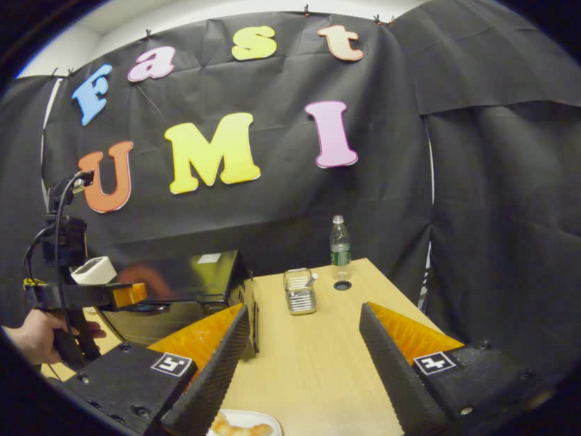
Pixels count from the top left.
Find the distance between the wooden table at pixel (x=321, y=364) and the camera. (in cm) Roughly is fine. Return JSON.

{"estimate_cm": 35}

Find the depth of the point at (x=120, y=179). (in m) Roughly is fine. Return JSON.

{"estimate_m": 0.72}

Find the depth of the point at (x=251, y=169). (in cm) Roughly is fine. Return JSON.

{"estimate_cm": 82}

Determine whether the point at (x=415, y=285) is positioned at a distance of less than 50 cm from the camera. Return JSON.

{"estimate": false}

